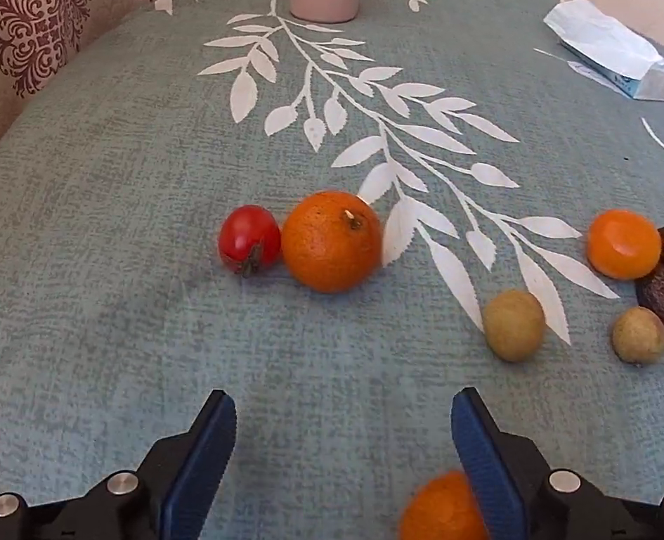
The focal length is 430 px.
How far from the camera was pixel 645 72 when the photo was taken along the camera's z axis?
30.6 cm

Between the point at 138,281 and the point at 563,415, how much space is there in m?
0.17

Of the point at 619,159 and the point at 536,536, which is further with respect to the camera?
the point at 619,159

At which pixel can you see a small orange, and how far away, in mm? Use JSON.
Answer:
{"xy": [447, 539], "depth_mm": 91}

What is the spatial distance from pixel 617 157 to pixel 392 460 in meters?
0.28

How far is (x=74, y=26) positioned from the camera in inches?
13.98

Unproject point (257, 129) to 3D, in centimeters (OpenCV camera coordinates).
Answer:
(-4.1, -7.8, 23.0)

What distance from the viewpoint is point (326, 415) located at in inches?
5.44

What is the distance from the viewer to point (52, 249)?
0.504 ft

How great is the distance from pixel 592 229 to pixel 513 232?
0.142ft

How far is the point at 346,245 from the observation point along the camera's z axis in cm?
15.4

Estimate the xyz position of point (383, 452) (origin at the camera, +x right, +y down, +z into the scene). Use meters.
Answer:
(0.017, 0.059, 0.132)

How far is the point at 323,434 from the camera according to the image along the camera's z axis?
0.13m

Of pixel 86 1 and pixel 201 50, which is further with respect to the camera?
pixel 86 1

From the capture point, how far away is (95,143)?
0.638 feet

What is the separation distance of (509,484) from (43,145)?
0.784ft

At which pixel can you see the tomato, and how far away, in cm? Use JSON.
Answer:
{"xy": [248, 238], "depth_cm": 15.7}

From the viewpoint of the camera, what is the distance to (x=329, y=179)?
8.38 inches

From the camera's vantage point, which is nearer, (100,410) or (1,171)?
(100,410)

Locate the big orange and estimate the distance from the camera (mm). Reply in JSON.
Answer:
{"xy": [332, 242], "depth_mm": 153}
